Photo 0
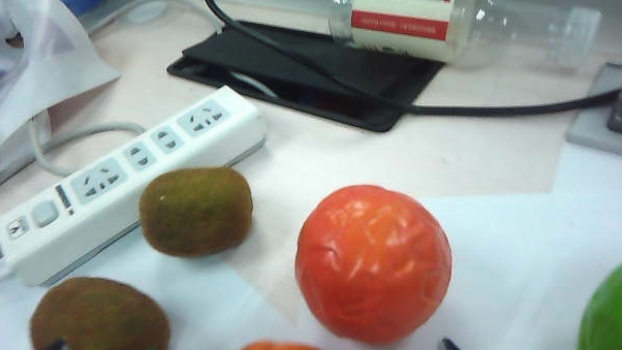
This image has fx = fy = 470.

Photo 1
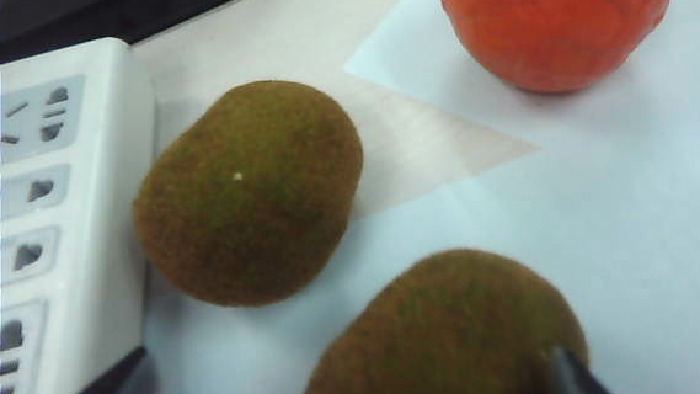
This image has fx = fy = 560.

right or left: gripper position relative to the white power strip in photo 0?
Right.
